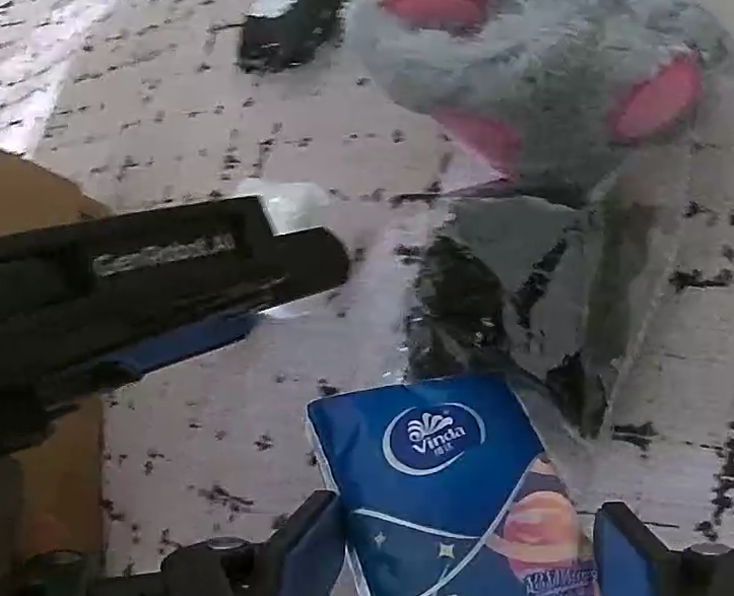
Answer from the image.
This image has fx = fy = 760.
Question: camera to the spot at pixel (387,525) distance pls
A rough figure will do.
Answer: About 13 centimetres.

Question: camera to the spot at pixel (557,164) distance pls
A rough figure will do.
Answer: About 18 centimetres.

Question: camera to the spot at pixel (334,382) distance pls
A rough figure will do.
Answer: About 23 centimetres.

